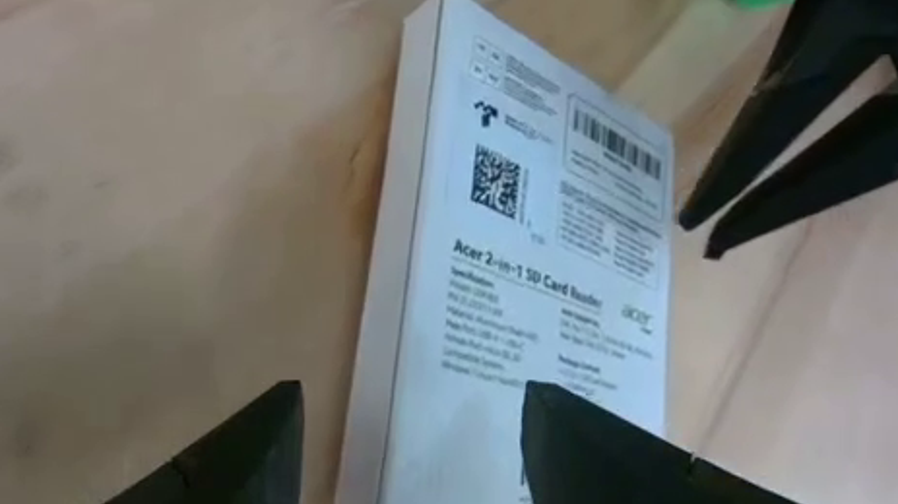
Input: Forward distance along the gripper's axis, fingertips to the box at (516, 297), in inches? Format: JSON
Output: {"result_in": 1.1}
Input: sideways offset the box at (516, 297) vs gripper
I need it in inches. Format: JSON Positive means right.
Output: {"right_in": 0.8}
